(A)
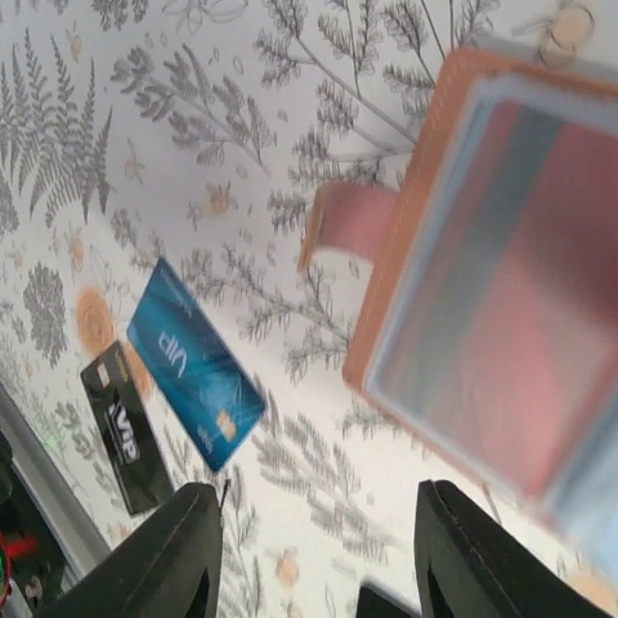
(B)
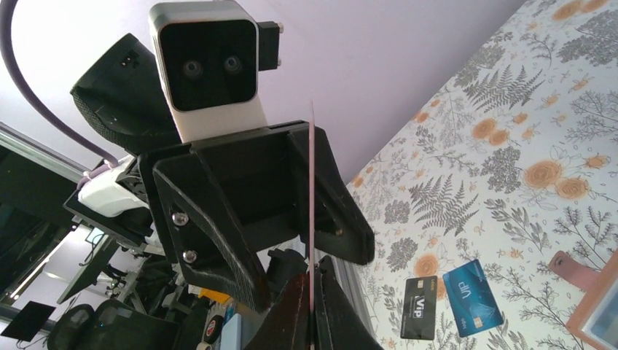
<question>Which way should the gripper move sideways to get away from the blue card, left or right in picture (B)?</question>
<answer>left</answer>
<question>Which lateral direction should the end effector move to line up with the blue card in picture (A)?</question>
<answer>left</answer>
